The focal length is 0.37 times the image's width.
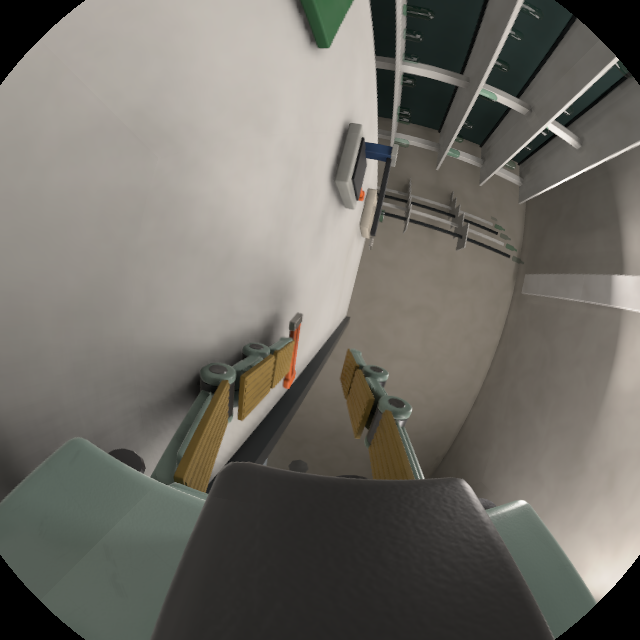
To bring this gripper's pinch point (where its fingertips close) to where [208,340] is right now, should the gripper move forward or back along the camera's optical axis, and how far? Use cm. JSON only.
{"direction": "back", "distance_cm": 7.8}

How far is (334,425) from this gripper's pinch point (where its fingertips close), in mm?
3664

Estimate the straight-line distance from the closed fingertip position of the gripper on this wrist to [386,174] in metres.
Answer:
0.280

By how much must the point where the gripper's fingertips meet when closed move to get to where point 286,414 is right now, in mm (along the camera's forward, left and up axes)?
(83, 34, -79)

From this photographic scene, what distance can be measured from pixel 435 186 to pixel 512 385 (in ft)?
9.020

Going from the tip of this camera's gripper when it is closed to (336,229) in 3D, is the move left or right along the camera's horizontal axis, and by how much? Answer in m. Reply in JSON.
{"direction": "right", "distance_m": 0.035}

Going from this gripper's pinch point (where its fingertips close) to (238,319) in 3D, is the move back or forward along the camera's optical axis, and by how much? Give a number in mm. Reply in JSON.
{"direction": "back", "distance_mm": 50}

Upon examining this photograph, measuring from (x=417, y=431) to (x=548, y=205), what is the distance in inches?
147.39

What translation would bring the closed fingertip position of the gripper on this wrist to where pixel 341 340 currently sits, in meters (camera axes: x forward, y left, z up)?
(3.049, -0.302, -0.240)

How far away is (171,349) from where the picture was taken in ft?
0.309

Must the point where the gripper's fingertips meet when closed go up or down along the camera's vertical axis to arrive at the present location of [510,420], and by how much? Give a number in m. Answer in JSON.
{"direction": "down", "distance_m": 1.113}

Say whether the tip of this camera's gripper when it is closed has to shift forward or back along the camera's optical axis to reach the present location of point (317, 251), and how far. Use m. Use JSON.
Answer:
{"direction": "forward", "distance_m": 0.097}

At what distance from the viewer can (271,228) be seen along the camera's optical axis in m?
0.159

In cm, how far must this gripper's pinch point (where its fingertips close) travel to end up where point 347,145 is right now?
26.6

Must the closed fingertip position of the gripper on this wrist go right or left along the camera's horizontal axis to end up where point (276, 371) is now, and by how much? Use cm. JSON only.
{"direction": "left", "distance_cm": 2.5}

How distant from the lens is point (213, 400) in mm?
98

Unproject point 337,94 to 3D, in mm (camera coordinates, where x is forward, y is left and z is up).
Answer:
(176, -19, 243)

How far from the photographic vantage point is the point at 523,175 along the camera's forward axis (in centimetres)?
145.4

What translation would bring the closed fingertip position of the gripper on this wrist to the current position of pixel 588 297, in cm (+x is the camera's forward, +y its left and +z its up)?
(90.7, -232.8, 23.5)

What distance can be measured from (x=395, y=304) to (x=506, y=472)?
98.85 inches
